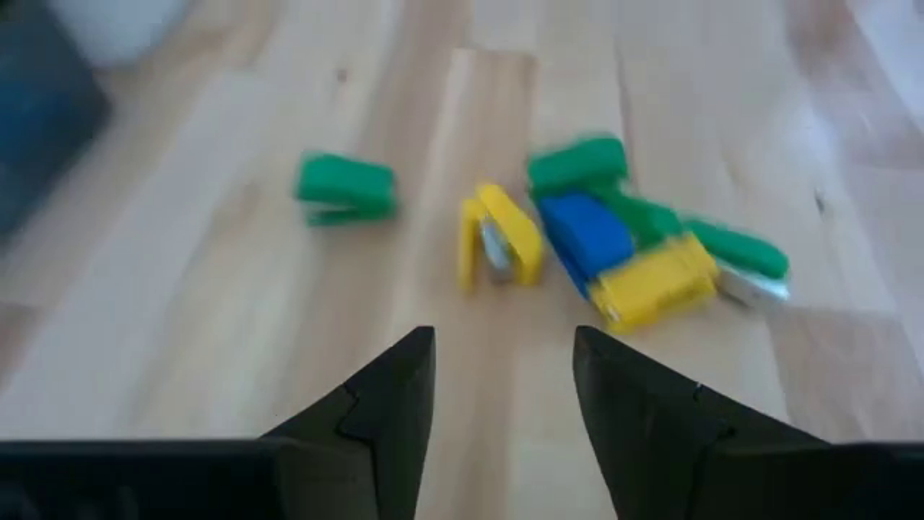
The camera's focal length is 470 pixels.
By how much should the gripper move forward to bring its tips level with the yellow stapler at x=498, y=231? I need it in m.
Around 0.07 metres.

